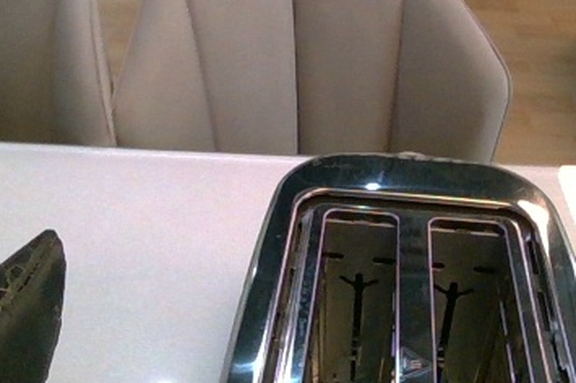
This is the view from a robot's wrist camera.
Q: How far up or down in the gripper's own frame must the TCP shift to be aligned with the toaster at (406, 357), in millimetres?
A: down 144
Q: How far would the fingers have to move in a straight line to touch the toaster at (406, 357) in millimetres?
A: 180
